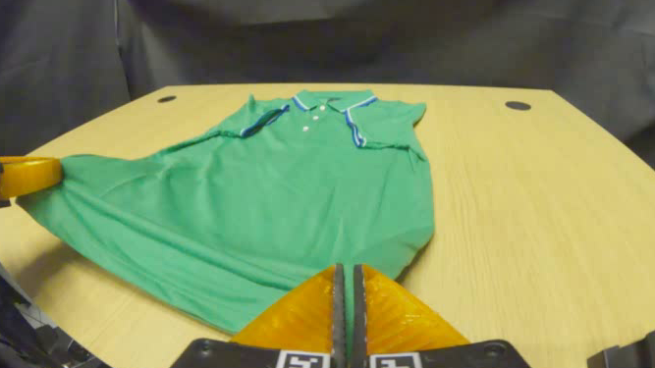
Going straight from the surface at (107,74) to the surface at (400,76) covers 1023 mm.
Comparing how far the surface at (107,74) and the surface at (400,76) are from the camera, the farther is the surface at (107,74).
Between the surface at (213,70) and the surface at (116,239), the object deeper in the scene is the surface at (213,70).
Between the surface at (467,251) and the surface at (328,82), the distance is 697 mm.
